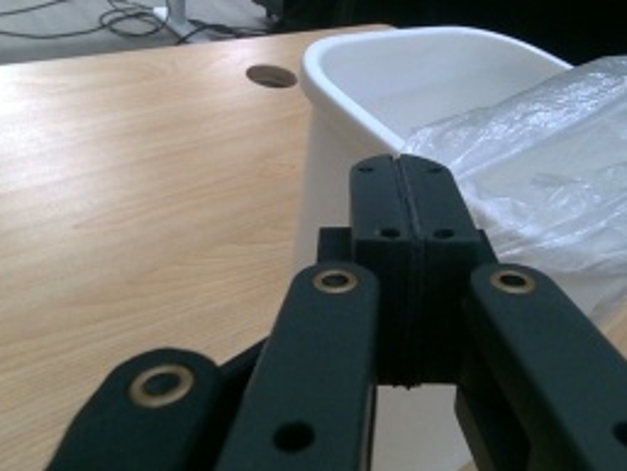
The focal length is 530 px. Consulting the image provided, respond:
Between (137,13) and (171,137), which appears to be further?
(137,13)

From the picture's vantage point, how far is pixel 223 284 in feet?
0.987

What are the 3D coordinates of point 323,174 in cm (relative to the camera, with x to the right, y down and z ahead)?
(0.4, -2.0, 17.5)

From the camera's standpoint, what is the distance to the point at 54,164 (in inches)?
14.04

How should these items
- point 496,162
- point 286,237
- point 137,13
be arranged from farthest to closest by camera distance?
point 137,13 → point 286,237 → point 496,162

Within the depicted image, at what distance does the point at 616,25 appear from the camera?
0.955 metres

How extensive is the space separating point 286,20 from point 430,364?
1990 mm

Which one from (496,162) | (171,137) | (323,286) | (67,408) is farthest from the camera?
(171,137)

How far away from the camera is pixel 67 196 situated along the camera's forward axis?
13.22 inches

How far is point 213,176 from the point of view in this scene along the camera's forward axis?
374 mm

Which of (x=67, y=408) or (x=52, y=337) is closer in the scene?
(x=67, y=408)

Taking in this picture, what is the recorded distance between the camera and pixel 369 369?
0.198 feet

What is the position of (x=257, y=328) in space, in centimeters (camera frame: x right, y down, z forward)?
(-2.8, 4.8, 28.2)

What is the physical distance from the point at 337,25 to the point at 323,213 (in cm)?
160.6

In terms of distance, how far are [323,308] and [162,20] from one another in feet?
7.165

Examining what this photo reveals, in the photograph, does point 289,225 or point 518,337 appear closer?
point 518,337

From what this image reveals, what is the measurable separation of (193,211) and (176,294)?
0.070 m

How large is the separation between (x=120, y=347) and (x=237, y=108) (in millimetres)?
249

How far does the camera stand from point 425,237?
0.274 ft

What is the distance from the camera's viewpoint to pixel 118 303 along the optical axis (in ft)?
0.922

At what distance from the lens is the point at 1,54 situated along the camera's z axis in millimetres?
1689

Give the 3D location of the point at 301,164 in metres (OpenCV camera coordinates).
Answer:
(-0.008, -0.054, 0.403)

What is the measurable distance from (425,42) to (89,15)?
211.8 centimetres
